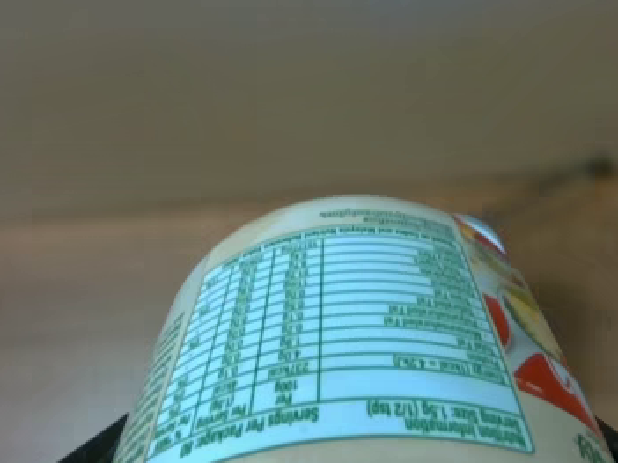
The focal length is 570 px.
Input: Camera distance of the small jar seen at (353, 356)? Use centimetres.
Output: About 6.6 cm
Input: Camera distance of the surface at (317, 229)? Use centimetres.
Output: About 8.7 cm
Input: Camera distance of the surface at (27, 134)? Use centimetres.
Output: About 37.0 cm
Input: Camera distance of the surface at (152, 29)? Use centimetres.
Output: About 28.6 cm
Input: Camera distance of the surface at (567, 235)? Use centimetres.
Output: About 33.9 cm
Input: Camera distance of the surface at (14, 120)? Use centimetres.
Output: About 35.9 cm
